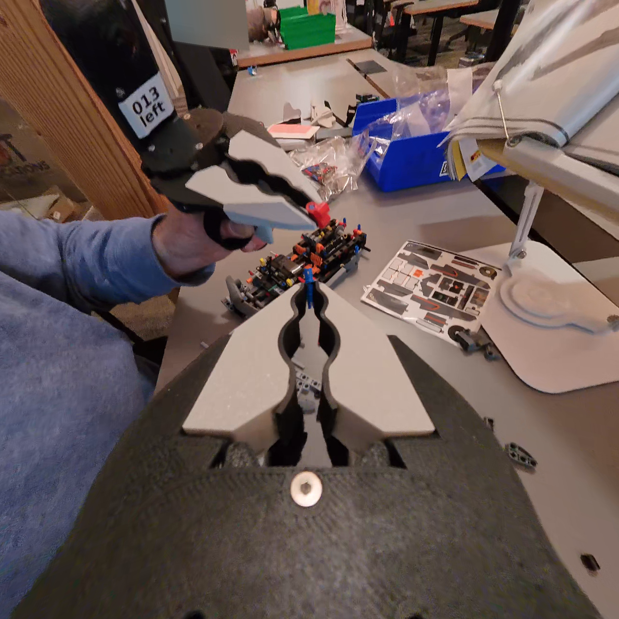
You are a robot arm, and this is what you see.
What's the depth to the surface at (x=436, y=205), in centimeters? 50.2 centimeters
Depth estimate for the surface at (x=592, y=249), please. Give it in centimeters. 39.4 centimeters
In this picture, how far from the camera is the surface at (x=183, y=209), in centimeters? 19.2 centimeters
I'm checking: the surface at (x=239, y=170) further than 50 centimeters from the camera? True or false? false
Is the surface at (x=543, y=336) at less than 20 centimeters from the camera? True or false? false
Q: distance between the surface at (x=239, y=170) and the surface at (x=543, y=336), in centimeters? 38.4 centimeters
